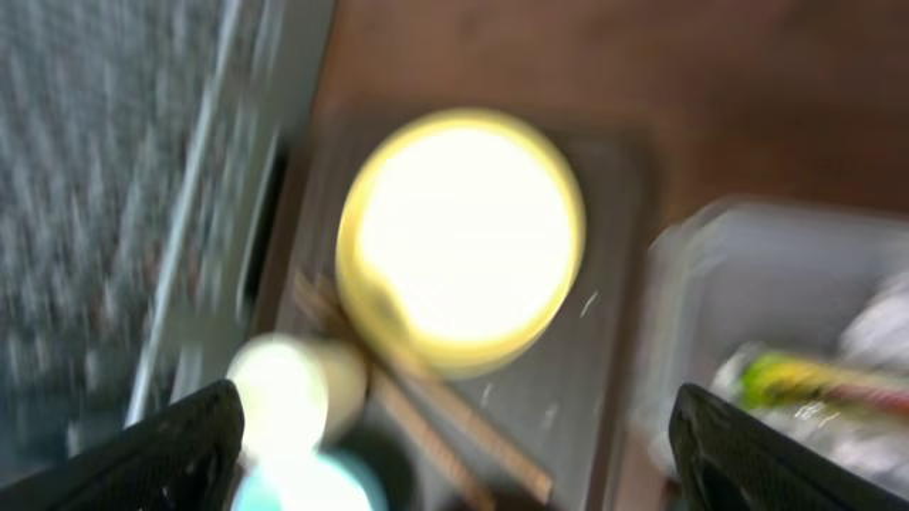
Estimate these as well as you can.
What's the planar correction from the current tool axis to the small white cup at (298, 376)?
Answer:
left by 9.9 centimeters, down by 12.5 centimeters
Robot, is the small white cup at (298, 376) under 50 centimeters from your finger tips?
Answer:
yes
